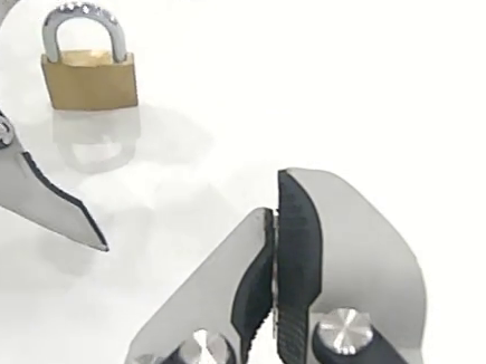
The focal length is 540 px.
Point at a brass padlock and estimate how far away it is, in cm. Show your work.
Position in the image: (92, 78)
Edges: (81, 3), (93, 111)
Size in the image = √((93 - 81)² + (111 - 3)²) = 109 px
Physical size ≈ 5.7 cm
Depth = focal length × physical size / size in the image = 540 × 5.7 / 109 = 28.2 cm
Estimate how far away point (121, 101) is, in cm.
28.6
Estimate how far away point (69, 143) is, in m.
0.272
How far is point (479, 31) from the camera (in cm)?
36.6
